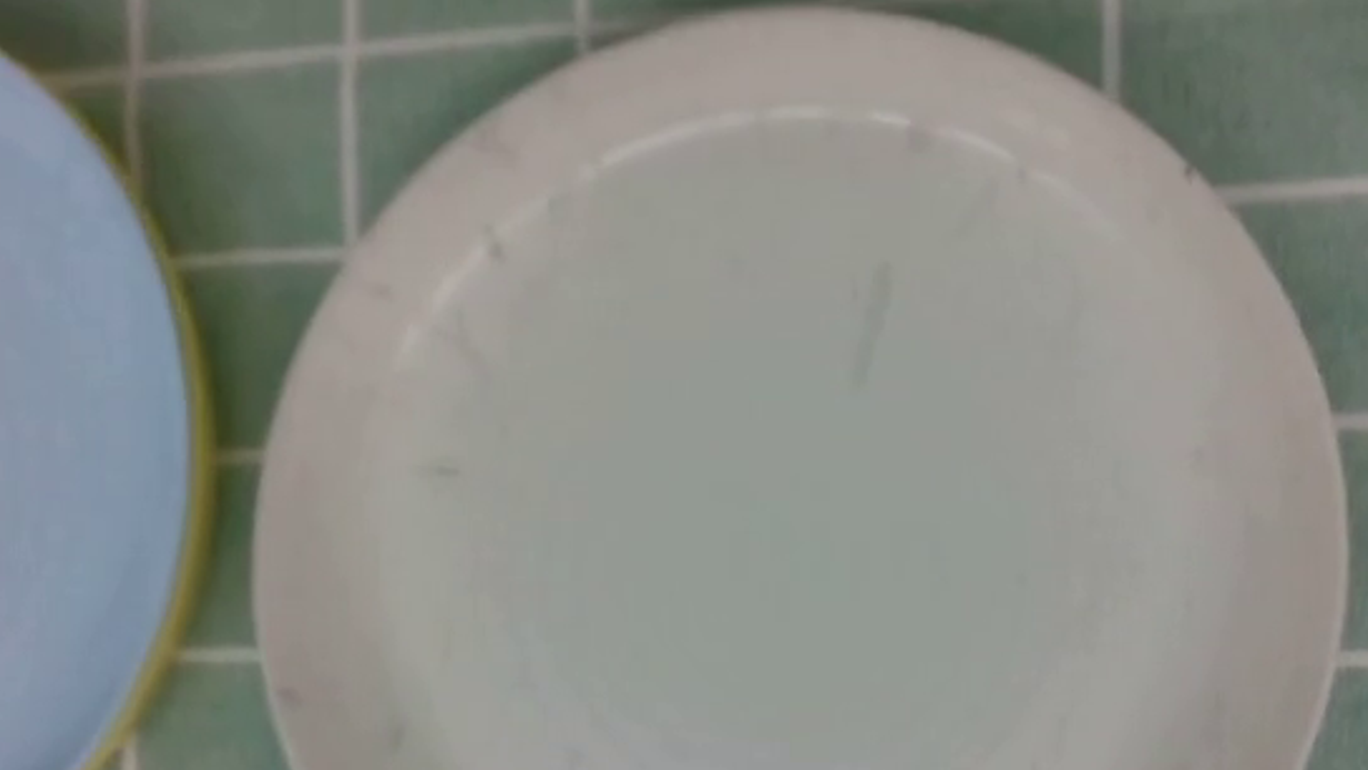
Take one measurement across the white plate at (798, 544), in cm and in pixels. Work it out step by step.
Real size: about 20.0 cm
Edge pixels: (257, 559), (1346, 559)
Apparent size = 1346 - 257 = 1089 px
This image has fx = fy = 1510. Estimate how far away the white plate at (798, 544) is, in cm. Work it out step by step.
Distance = focal length * real size / apparent size = 1510 * 20.0 / 1089 = 27.7 cm
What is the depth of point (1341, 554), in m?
0.258
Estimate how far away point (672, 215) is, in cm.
29.4
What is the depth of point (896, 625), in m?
0.285
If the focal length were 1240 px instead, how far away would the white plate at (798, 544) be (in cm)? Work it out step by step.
Distance = focal length * real size / apparent size = 1240 * 20.0 / 1089 = 22.8 cm
